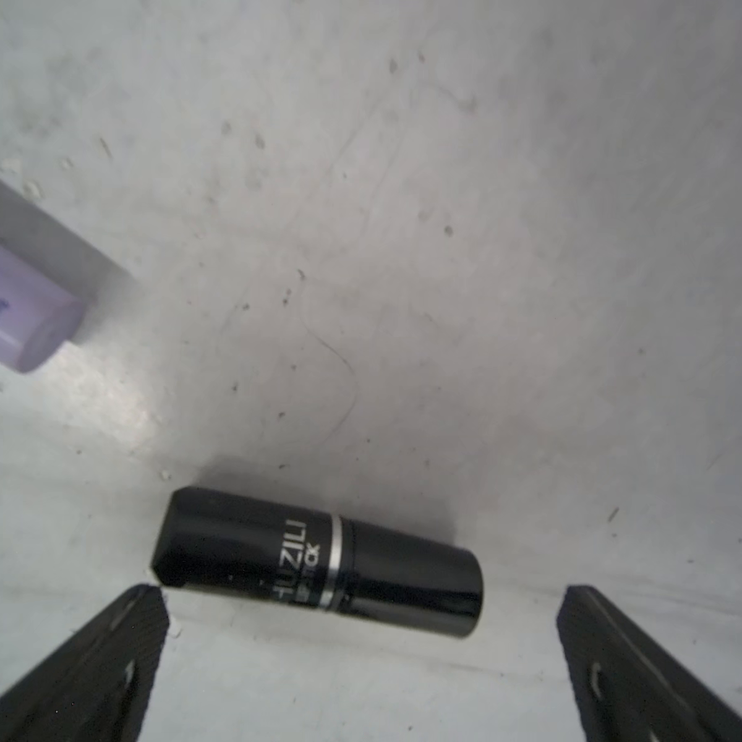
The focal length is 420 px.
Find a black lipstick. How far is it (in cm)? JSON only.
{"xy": [245, 547], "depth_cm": 8.8}
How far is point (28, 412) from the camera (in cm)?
9.1
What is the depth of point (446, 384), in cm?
10.2
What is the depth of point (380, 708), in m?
0.132
